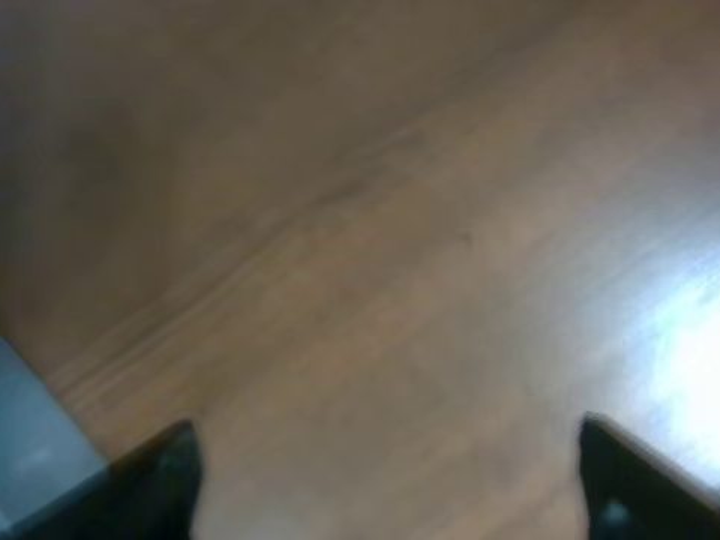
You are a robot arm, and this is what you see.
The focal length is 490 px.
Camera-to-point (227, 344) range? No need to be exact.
around 346 mm

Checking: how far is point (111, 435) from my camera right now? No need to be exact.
around 361 mm

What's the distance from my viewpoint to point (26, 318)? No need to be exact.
around 362 mm

